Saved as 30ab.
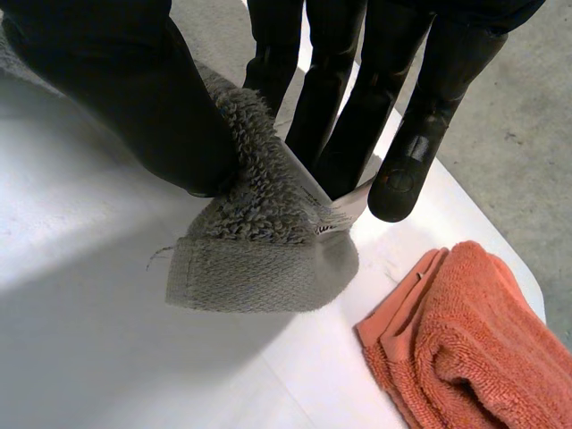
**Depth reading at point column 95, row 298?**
approx. 15.7 centimetres

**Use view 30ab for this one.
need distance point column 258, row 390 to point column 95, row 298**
approx. 9.2 centimetres

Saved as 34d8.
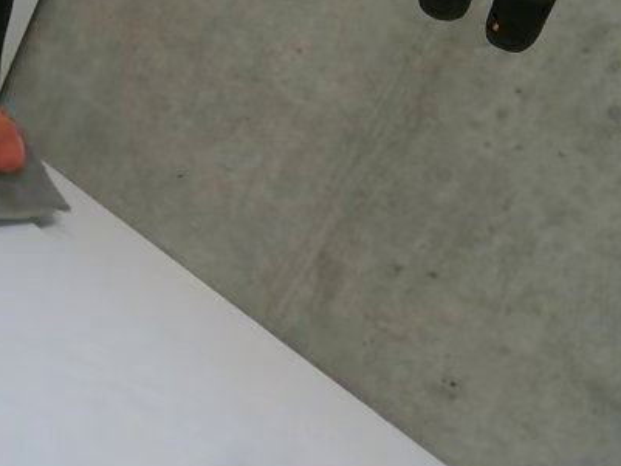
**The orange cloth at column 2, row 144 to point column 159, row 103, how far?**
approx. 23.6 centimetres

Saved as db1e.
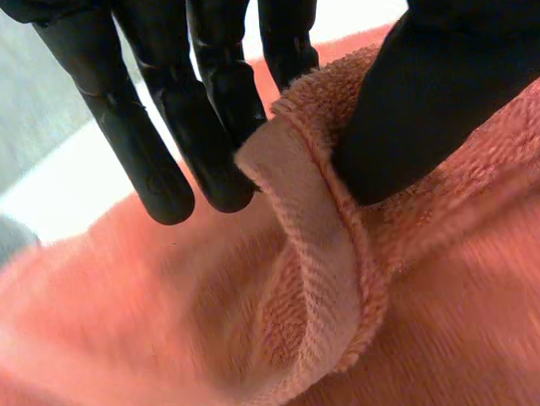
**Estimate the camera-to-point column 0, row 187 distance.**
approx. 53.1 centimetres

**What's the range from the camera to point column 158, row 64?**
approx. 12.4 centimetres

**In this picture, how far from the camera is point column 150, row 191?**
approx. 11.9 centimetres

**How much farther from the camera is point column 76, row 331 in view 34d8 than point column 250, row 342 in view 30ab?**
32.7 centimetres

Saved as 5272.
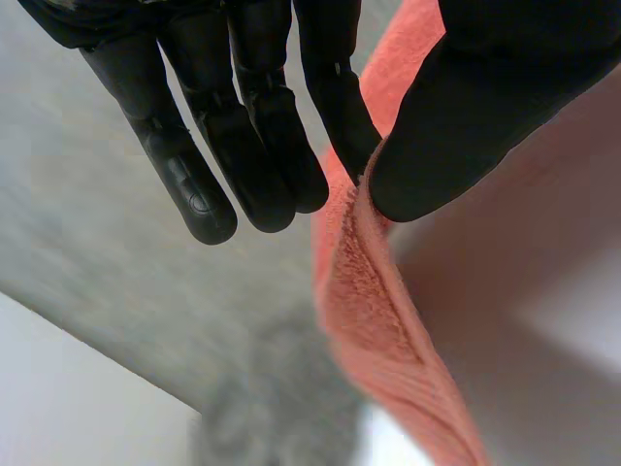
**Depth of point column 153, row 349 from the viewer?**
approx. 59.4 centimetres

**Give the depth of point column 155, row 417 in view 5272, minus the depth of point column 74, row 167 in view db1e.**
8.9 centimetres

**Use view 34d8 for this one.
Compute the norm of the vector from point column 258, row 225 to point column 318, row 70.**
approx. 20.4 centimetres

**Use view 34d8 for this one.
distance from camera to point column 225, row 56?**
approx. 77.5 centimetres

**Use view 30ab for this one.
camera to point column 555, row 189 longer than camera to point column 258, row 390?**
yes

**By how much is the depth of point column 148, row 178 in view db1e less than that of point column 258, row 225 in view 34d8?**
64.6 centimetres

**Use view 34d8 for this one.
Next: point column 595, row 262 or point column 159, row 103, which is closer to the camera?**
point column 595, row 262

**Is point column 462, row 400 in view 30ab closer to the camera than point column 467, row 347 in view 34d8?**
yes

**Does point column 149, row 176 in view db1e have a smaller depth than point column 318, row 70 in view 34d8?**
yes

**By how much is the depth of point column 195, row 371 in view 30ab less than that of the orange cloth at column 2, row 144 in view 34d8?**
47.0 centimetres

